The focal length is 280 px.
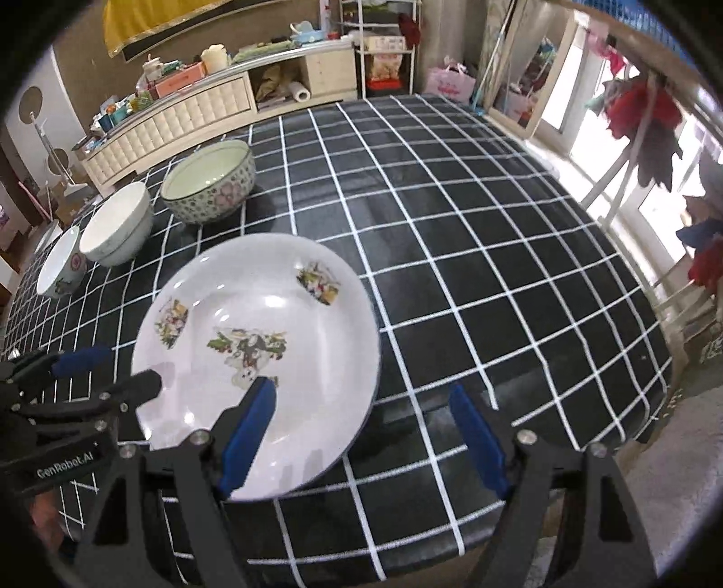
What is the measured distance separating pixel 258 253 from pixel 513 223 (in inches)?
9.38

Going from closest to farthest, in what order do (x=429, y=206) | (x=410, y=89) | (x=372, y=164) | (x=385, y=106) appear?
(x=429, y=206) < (x=372, y=164) < (x=385, y=106) < (x=410, y=89)

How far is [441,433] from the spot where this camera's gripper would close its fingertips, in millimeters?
71

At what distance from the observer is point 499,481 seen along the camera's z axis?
0.06 m

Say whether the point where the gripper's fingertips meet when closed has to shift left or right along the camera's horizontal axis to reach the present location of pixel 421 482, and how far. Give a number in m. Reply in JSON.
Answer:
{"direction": "right", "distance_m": 0.036}

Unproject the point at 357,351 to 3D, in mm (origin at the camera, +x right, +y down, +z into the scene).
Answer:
(-2, 26, 158)

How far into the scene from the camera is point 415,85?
4.151 ft

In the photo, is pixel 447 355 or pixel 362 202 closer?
pixel 447 355

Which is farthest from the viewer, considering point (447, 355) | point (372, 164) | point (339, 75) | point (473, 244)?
point (339, 75)

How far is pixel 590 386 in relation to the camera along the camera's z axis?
0.519 ft

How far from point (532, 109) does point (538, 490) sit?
2351 mm

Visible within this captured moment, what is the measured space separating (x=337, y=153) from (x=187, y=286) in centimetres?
23.7

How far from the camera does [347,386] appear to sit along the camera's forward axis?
154 mm

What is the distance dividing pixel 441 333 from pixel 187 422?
7.59 inches

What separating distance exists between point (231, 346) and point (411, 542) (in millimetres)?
181

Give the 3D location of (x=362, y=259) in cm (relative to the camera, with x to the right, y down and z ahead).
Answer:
(0.1, -3.8, 22.3)

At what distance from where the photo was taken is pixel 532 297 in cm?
19.9

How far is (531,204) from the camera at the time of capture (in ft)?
0.83

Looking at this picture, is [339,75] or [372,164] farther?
[339,75]

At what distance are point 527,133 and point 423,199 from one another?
1.51 m

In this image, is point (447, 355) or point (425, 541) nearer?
point (425, 541)

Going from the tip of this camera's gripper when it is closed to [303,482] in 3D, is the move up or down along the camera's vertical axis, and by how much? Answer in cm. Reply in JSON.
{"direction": "down", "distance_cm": 5.1}

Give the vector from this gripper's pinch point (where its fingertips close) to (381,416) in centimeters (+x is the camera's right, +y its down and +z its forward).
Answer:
(1.2, 3.2, 3.5)

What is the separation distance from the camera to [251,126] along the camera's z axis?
1.229 feet

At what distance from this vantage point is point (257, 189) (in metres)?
0.28

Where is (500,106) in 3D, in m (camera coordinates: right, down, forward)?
(0.921, -1.326, 1.291)

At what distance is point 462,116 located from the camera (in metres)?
0.36
